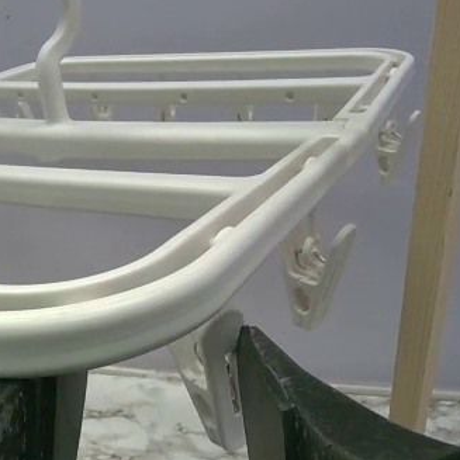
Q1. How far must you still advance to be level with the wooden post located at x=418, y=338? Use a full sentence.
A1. Projected onto the approach axis, the distance from the fingertips to the wooden post located at x=418, y=338 comes to 3.5 centimeters.

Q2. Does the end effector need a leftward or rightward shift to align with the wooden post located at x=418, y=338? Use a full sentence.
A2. Relative to the gripper, the wooden post located at x=418, y=338 is on the right.

